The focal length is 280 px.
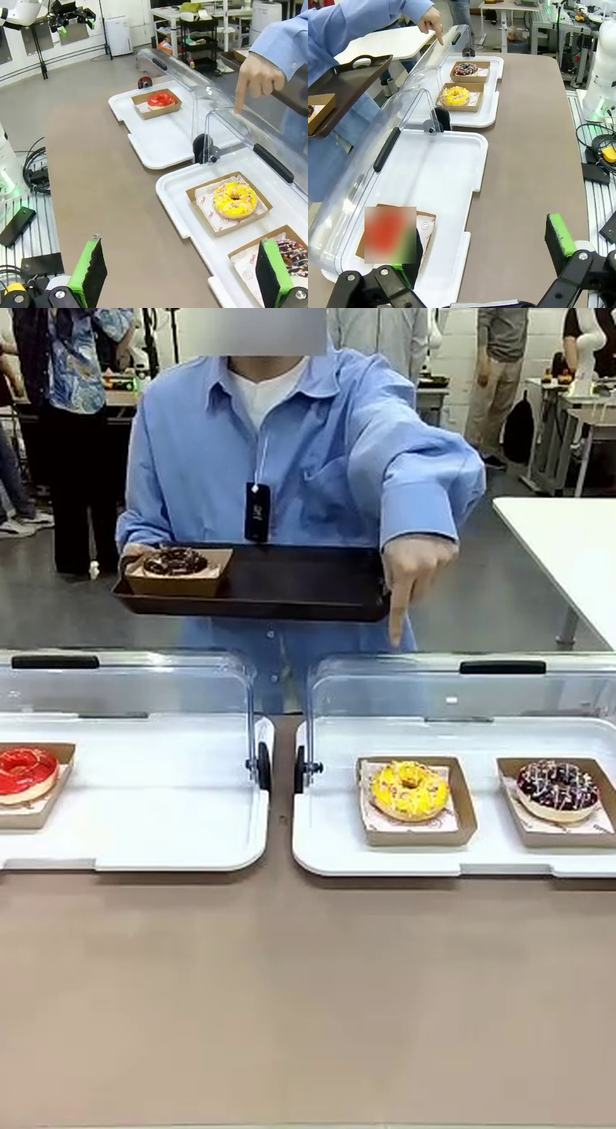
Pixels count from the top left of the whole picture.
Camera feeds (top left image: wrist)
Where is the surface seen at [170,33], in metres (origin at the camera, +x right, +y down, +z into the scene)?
(0.197, -1.508, 3.316)

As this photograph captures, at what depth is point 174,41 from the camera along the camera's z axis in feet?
11.014

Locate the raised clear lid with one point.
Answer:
[307,176]

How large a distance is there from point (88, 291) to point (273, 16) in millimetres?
3670

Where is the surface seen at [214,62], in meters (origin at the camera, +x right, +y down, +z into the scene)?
(0.780, -1.208, 3.521)

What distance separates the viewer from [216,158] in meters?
0.653

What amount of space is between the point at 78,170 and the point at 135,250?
0.311 m

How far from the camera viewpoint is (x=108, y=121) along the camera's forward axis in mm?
933

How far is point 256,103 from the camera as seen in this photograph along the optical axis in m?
2.741

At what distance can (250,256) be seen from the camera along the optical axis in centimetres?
48.2

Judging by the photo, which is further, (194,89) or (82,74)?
(82,74)

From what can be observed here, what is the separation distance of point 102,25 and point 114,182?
4154 mm

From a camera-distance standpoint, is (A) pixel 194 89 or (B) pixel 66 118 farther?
(B) pixel 66 118

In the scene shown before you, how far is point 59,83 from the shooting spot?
3701 millimetres

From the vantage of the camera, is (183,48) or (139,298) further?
(183,48)

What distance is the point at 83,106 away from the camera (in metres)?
1.045

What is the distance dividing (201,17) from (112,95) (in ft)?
7.780

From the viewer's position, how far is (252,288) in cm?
43.2
